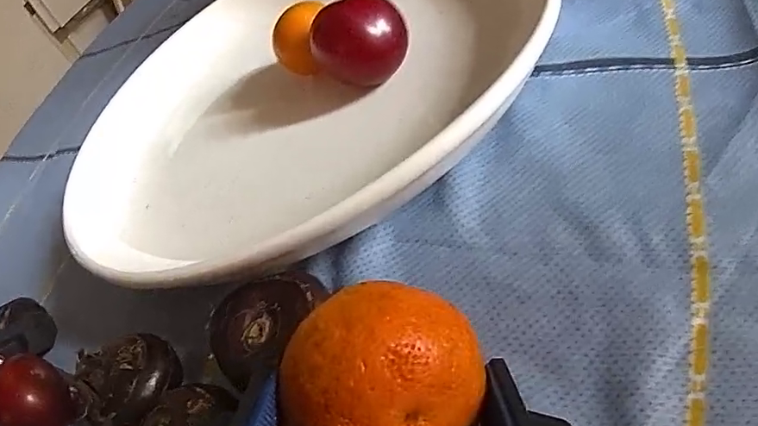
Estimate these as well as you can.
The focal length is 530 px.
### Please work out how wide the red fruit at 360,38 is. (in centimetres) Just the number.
4.0

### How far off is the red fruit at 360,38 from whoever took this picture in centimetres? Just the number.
20.3

